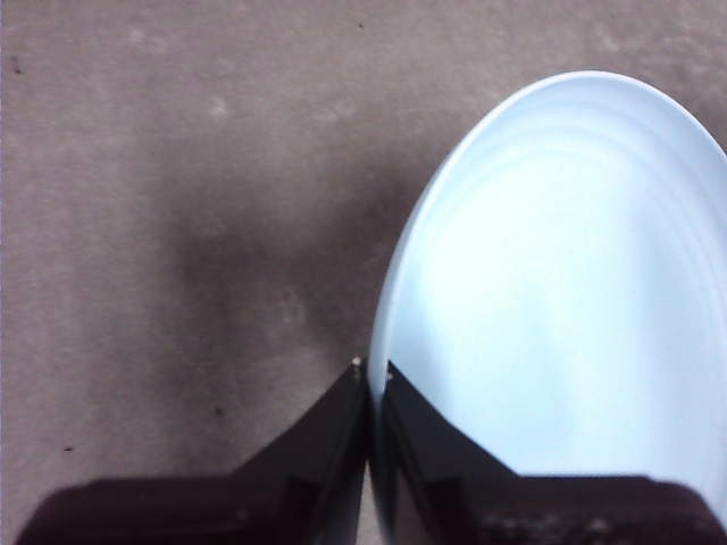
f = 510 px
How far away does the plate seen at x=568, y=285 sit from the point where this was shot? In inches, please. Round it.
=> 8
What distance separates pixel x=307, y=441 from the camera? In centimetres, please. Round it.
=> 9
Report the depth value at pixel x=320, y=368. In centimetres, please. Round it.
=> 30
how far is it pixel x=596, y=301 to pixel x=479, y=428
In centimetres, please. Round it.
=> 7
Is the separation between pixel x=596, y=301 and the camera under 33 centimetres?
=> Yes
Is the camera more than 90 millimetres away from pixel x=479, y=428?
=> Yes
